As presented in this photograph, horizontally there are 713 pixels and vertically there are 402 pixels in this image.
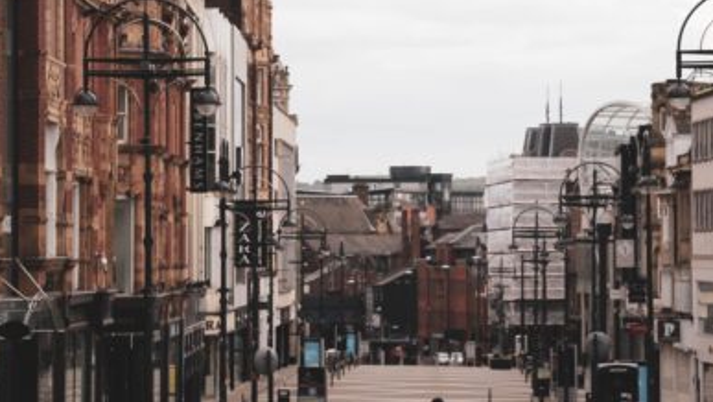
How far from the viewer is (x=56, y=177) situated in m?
53.0

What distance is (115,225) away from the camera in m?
66.8

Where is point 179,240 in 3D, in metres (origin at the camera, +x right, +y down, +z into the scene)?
(-5.56, 1.24, 79.62)

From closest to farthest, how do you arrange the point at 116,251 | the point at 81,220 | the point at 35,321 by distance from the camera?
the point at 35,321, the point at 81,220, the point at 116,251

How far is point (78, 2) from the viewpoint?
5557 centimetres

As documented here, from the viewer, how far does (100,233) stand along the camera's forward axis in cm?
5908

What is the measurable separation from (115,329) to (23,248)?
10692 millimetres

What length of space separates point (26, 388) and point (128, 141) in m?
18.7

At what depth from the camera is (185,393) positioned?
76925 millimetres

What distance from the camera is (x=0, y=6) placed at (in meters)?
47.7

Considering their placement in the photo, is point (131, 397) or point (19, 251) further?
point (131, 397)

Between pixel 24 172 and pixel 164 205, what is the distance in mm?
25116

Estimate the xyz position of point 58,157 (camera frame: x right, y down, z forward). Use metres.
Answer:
(-6.26, -0.91, 53.22)

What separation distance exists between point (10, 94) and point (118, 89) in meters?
16.9

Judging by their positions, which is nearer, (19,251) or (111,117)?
(19,251)

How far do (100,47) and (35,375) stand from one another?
1258cm

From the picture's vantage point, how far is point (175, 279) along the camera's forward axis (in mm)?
77636

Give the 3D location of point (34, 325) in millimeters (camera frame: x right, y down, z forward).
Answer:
(-6061, 2338, 47758)

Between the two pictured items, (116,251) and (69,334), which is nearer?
(69,334)

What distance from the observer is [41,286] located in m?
50.1

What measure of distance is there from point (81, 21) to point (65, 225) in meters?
5.52

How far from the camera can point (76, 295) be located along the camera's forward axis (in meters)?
54.8

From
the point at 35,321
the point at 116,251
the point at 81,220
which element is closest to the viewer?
the point at 35,321
